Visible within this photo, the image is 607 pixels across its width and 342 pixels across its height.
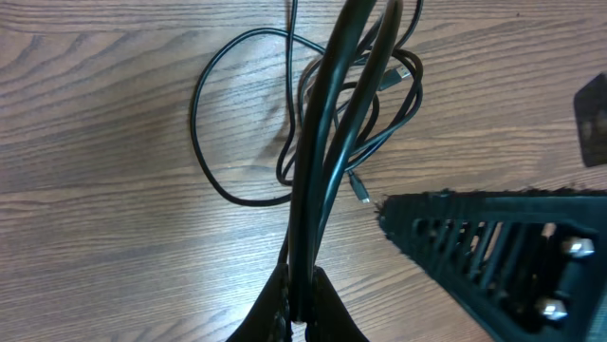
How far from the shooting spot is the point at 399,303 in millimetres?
407

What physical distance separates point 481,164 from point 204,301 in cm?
36.6

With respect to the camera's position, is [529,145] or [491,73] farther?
[529,145]

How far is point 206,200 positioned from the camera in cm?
30.4

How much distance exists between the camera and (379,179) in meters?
0.350

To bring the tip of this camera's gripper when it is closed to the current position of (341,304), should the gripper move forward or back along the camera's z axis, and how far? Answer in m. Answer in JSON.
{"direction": "back", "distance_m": 0.027}

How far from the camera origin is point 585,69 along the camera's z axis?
389 millimetres

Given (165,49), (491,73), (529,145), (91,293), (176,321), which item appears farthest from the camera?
(529,145)

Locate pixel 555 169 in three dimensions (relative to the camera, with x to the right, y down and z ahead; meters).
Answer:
(0.345, -0.003, 0.420)

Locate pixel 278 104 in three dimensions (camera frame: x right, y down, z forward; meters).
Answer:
(-0.026, -0.065, 0.299)

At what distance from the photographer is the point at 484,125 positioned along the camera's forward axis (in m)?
0.369

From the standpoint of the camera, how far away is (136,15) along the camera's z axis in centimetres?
25.0

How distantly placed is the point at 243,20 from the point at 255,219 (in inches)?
7.52

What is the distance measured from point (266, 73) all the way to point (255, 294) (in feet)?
0.778

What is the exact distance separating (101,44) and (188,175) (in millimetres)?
128

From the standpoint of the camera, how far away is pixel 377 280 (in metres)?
0.387

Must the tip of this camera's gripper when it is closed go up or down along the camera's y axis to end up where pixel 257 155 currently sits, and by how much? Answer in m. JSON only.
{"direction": "up", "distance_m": 0.050}

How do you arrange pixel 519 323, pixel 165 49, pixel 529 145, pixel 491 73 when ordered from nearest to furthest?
pixel 519 323
pixel 165 49
pixel 491 73
pixel 529 145

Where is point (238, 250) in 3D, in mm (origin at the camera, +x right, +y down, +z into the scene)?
(-70, 83, 326)

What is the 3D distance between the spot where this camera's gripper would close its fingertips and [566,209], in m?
0.089

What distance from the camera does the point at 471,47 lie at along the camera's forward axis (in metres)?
0.338

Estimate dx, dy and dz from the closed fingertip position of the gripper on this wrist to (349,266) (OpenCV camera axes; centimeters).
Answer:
(5.5, 8.0, 27.5)

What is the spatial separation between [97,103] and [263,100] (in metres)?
0.141

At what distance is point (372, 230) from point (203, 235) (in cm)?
19.0

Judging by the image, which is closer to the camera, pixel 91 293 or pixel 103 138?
pixel 103 138

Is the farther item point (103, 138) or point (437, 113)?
point (437, 113)

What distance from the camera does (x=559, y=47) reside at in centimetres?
36.9
